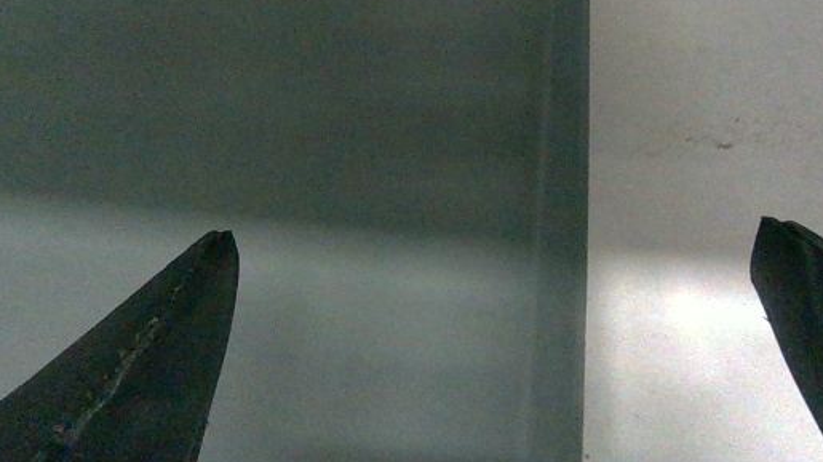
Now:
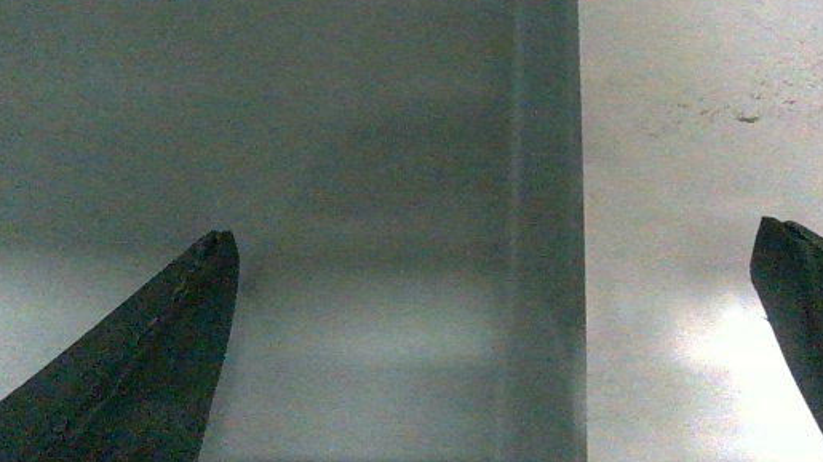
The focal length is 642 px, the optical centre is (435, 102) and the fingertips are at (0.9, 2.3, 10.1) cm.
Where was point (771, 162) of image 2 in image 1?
[744, 180]
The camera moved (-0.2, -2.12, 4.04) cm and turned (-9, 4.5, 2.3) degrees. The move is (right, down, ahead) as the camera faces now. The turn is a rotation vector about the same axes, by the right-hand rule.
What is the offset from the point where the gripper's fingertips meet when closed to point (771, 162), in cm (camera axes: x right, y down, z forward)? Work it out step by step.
In image 1: (744, 180)
Lens distortion: small
Corrected for the turn = (744, 180) rotated by (9, -4.5, -2.3) degrees = (683, 67)
Disparity in y = 67 - 162 = -95 px
Pixels from centre = 67 - 102 = -35 px
Depth = (focal length * move down - pixels from centre * move ahead) / disparity = (642 * (-2.12) - (-35) * 4.04) / (-95) = (-1361.04 - (-141.4)) / (-95) = -1219.64 / (-95) = 12.8 cm
Right of the camera = (x - centre x) * depth / focal length = (771 - 435) * 12.8 / 642 = 6.7 cm
Down from the camera = (y - centre y) * depth / focal length = (162 - 102) * 12.8 / 642 = 1.2 cm
From the fingertips = (right, down, depth) - fingertips = (6.7, 1.2, 12.8) - (0.9, 2.3, 10.1) = (5.8, -1.1, 2.7) cm
If I closed now, would that point be between the fingertips? no
